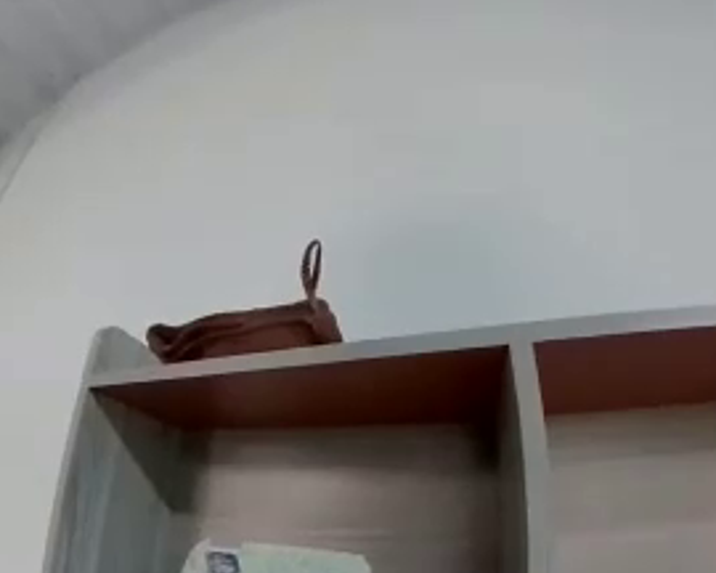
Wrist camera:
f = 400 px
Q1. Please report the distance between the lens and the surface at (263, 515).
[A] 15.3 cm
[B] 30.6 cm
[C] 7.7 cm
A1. [B]

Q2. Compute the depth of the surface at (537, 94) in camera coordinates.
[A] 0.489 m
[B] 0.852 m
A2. [A]

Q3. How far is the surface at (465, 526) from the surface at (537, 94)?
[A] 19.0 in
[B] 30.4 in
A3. [A]

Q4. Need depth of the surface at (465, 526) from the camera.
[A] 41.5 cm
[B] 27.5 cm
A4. [B]

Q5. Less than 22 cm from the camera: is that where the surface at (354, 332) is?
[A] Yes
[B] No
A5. [B]

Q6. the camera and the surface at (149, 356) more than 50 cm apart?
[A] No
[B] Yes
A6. [A]

